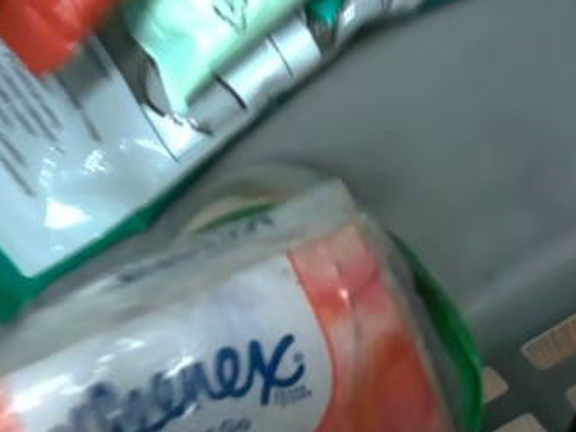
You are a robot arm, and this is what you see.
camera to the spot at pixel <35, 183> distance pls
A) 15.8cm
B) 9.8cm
A)
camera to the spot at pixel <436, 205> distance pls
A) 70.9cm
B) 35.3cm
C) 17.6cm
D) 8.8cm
C)
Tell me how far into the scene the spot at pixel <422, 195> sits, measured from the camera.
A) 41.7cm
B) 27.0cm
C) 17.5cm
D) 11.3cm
C)
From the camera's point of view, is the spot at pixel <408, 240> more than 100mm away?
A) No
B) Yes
B)
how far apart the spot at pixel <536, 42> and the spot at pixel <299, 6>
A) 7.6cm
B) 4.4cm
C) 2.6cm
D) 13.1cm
A)
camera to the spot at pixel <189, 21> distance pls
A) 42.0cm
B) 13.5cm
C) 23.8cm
B)
